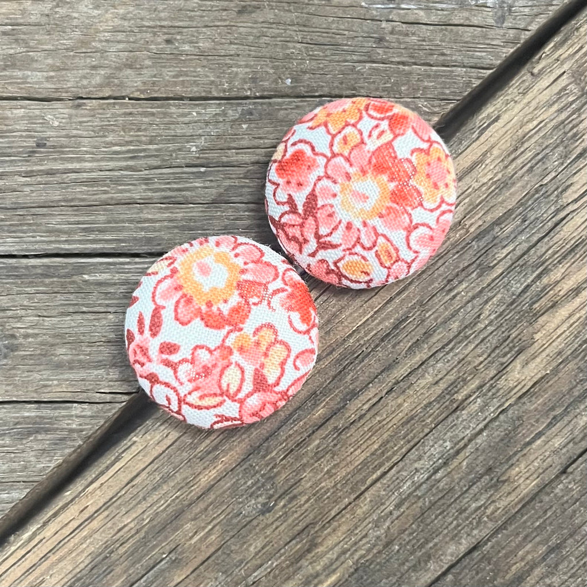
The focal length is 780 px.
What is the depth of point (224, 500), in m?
0.13
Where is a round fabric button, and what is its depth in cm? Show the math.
Position in the image: (222, 331)
Edges: (128, 353), (315, 308)
Span in the image = sqrt((315 - 128)**2 + (353 - 308)**2) = 192 px
True span ~ 2.8 cm
Depth = focal length * true span / span in the image = 780 * 2.8 / 192 = 11.4 cm
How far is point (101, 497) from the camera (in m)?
0.13
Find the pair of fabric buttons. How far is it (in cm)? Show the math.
Position in the image: (254, 297)
Edges: (153, 398), (428, 125)
Span in the image = sqrt((428 - 153)**2 + (398 - 125)**2) = 387 px
True span ~ 5.6 cm
Depth = focal length * true span / span in the image = 780 * 5.6 / 387 = 11.3 cm
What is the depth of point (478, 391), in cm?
12.6
